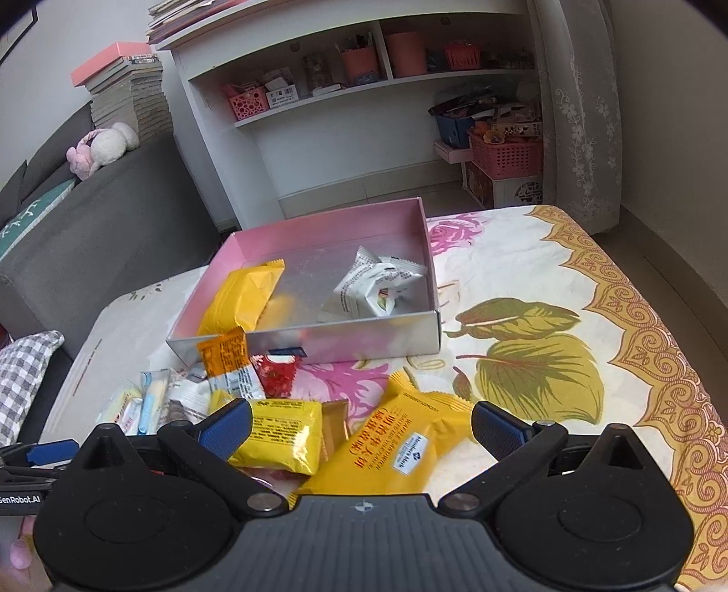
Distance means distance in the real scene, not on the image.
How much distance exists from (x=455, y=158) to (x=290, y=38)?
0.631 metres

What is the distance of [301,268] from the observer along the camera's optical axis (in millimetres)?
392

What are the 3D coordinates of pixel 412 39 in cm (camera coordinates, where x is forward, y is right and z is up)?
(71.1, 13.4, 81.1)

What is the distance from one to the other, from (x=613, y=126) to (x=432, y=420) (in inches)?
33.61

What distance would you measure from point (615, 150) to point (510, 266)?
66.0 centimetres

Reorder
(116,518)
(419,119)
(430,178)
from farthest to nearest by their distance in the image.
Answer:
(430,178), (419,119), (116,518)

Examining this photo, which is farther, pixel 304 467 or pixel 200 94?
pixel 200 94

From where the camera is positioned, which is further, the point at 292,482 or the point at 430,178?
the point at 430,178

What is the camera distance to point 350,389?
0.261m

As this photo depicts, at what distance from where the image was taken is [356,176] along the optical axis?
1.185 metres

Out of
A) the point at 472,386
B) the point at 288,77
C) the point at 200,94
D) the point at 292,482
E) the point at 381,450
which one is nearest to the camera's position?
the point at 381,450

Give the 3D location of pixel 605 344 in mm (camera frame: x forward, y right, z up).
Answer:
(230, 199, -19)

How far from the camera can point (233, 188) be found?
78.6cm

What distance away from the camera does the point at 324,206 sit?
125.1cm

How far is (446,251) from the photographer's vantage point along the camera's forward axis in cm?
36.1

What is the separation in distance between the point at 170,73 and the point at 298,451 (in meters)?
1.259

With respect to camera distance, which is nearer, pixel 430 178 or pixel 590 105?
pixel 590 105

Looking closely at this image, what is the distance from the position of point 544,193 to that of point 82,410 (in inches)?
41.94

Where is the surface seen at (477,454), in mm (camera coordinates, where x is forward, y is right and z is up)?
(201, 73, -86)

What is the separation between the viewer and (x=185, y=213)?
95.3 centimetres

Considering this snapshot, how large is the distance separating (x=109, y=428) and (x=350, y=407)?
0.190 metres

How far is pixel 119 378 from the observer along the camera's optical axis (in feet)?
1.115

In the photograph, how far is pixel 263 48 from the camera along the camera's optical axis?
1.745 ft
